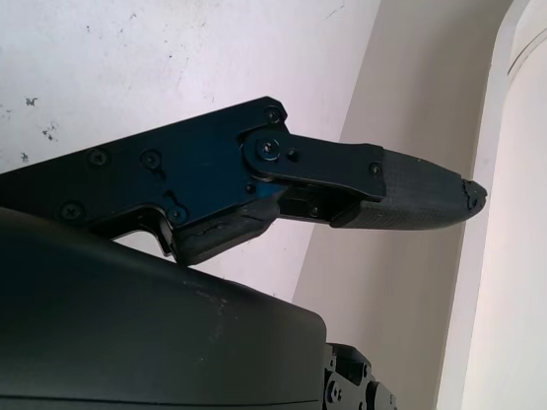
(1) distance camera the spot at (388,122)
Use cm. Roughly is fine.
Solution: 91
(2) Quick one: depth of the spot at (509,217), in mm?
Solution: 796
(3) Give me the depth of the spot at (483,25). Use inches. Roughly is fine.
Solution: 40
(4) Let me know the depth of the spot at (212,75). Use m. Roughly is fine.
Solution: 0.36
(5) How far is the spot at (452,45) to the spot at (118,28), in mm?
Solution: 990
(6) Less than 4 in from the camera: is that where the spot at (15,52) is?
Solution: No.
